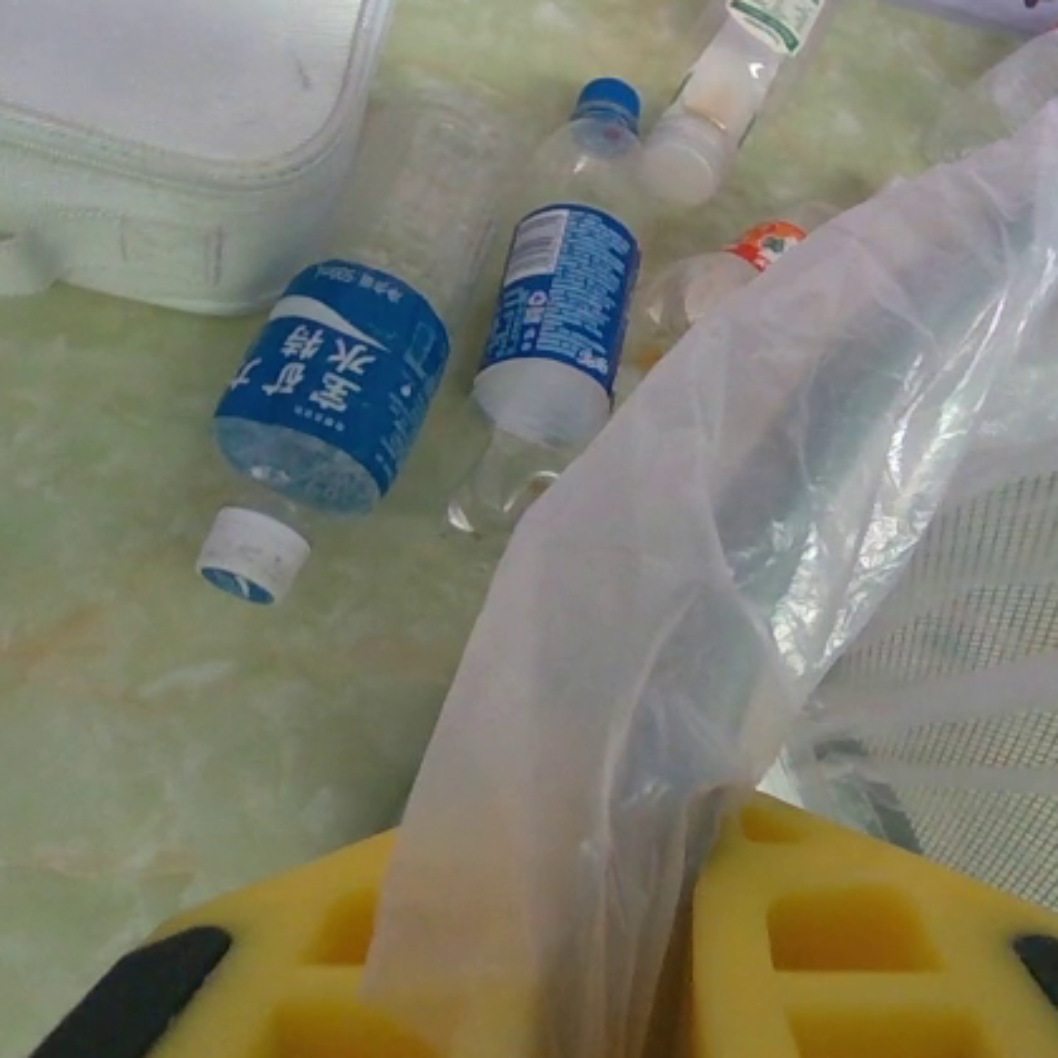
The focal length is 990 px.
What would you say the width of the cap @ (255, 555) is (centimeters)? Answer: The cap @ (255, 555) measures 2.9 cm across.
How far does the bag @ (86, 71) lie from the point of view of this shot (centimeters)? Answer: Measured from the camera, the bag @ (86, 71) is 30.0 cm away.
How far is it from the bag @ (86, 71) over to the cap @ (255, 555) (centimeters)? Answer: In the real scene, the bag @ (86, 71) and the cap @ (255, 555) are separated by 15.7 cm, point to point.
